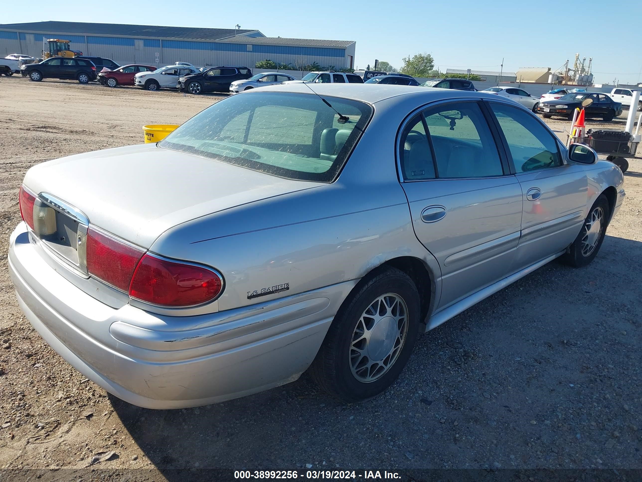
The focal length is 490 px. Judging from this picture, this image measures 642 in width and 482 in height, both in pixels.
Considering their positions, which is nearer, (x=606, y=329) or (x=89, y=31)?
(x=606, y=329)

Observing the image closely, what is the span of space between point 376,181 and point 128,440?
1.77 m

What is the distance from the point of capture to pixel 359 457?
234 centimetres

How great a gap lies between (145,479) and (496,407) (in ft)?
6.15

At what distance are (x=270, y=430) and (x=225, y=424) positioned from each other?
23cm

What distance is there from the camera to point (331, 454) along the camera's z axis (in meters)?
2.36

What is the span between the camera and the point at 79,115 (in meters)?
15.0

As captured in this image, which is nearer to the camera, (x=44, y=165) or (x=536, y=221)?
(x=44, y=165)

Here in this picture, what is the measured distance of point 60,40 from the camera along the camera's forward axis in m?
43.9

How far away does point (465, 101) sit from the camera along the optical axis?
10.8 ft

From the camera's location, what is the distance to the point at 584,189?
4.23 m

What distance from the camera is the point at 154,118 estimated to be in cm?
1553

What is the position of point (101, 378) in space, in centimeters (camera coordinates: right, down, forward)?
(-95, 59, 211)

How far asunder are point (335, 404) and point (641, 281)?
139 inches

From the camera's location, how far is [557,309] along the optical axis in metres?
3.99

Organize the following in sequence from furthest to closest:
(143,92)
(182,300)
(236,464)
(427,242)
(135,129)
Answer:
(143,92)
(135,129)
(427,242)
(236,464)
(182,300)

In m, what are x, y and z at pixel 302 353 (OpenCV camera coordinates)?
(-0.09, 0.52, 2.27)

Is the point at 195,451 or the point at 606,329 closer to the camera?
the point at 195,451

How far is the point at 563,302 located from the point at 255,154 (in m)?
2.95

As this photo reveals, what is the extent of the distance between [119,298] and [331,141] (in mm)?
1345

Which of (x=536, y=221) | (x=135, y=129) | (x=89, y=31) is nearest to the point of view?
(x=536, y=221)

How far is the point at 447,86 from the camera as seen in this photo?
23.5m

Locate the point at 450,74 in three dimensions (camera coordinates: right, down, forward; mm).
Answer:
(15532, -20025, 58719)
